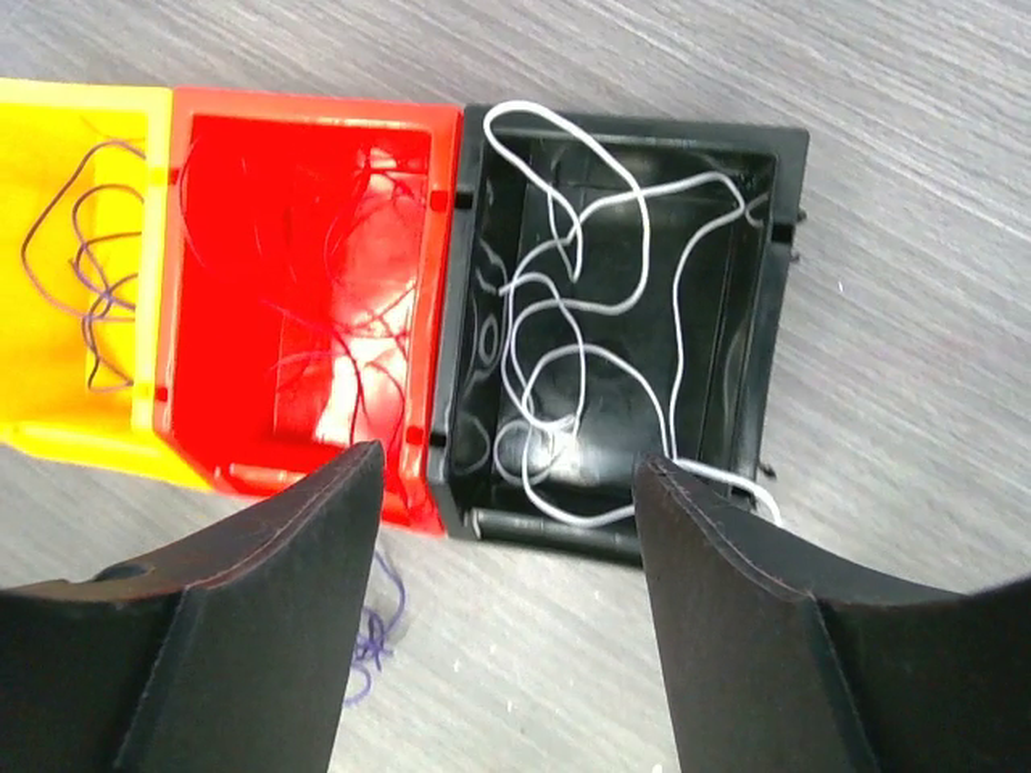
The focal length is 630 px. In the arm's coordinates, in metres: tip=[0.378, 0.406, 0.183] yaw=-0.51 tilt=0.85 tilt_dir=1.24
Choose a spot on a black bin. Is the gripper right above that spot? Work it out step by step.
Black bin: at (474, 417)
Spot straight below the gripper: (576, 412)
Error right in the image ≈ -0.038 m
Error up in the image ≈ 0.000 m
Image right, in the arm's axes = (cos(yaw), sin(yaw)) = (cos(-0.51), sin(-0.51)) = (0.873, -0.488)
Image up, in the arm's axes = (-sin(yaw), cos(yaw)) = (0.488, 0.873)
Move = error right · image right + error up · image up = -0.038 · (0.873, -0.488) + 0.000 · (0.488, 0.873) = (-0.033, 0.019) m
Goal = tip + move = (0.378, 0.406) + (-0.033, 0.019) = (0.345, 0.425) m
Distance to move = √((-0.033)² + 0.019²) = 0.038 m
Lined up (within 0.02 m)? 0.038 ≥ 0.02, so no
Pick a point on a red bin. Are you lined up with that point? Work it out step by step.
Red bin: at (310, 202)
Spot straight below the gripper: (576, 412)
Error right in the image ≈ -0.133 m
Error up in the image ≈ 0.103 m
Image right, in the arm's axes = (cos(yaw), sin(yaw)) = (cos(-0.51), sin(-0.51)) = (0.873, -0.488)
Image up, in the arm's axes = (-sin(yaw), cos(yaw)) = (0.488, 0.873)
Move = error right · image right + error up · image up = -0.133 · (0.873, -0.488) + 0.103 · (0.488, 0.873) = (-0.066, 0.155) m
Goal = tip + move = (0.378, 0.406) + (-0.066, 0.155) = (0.312, 0.561) m
Distance to move = √((-0.066)² + 0.155²) = 0.168 m
Lined up (within 0.02 m)? 0.168 ≥ 0.02, so no
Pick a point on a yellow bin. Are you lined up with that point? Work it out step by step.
Yellow bin: at (62, 414)
Spot straight below the gripper: (576, 412)
Error right in the image ≈ -0.271 m
Error up in the image ≈ -0.006 m
Image right, in the arm's axes = (cos(yaw), sin(yaw)) = (cos(-0.51), sin(-0.51)) = (0.873, -0.488)
Image up, in the arm's axes = (-sin(yaw), cos(yaw)) = (0.488, 0.873)
Move = error right · image right + error up · image up = -0.271 · (0.873, -0.488) + (-0.006) · (0.488, 0.873) = (-0.240, 0.127) m
Goal = tip + move = (0.378, 0.406) + (-0.240, 0.127) = (0.138, 0.533) m
Distance to move = √((-0.240)² + 0.127²) = 0.272 m
Lined up (within 0.02 m)? 0.272 ≥ 0.02, so no
